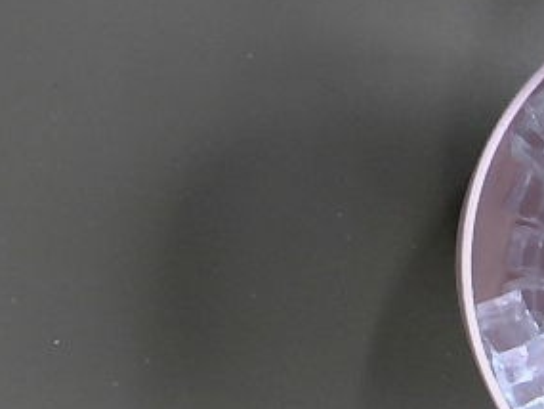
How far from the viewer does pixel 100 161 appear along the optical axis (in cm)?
39.2

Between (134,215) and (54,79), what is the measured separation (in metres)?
0.070

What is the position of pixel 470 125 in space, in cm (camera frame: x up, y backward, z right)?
(3.6, -39.9, 9.0)

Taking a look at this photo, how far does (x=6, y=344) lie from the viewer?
1.264 ft

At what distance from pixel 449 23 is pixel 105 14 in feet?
0.513

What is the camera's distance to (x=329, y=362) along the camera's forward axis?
15.36 inches

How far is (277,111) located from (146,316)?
0.108m

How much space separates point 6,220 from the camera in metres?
0.389

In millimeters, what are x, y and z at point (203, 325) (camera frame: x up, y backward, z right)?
(-53, -389, -30)

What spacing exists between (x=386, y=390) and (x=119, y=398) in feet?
0.383

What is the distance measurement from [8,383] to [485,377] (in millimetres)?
206

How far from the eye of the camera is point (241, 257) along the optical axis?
1.285ft

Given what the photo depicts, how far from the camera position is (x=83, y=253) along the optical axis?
38.9cm

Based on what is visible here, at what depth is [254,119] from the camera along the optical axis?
15.60 inches

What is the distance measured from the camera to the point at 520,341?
1.097 feet

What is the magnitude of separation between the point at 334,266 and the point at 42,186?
13.4 cm

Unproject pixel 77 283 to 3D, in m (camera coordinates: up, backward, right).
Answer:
(-0.035, -0.388, -0.085)

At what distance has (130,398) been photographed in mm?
386
